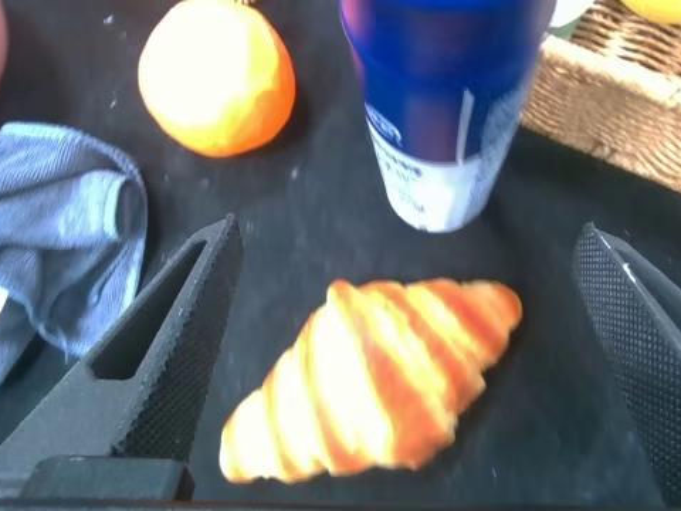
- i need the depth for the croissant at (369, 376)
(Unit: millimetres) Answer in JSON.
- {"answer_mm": 185}
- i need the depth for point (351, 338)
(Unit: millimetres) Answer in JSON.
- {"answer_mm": 191}
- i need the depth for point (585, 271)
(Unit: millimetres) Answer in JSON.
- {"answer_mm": 116}
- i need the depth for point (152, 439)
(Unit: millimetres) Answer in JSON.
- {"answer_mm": 78}
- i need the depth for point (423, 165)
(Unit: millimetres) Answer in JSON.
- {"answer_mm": 138}
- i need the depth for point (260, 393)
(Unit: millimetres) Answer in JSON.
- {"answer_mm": 213}
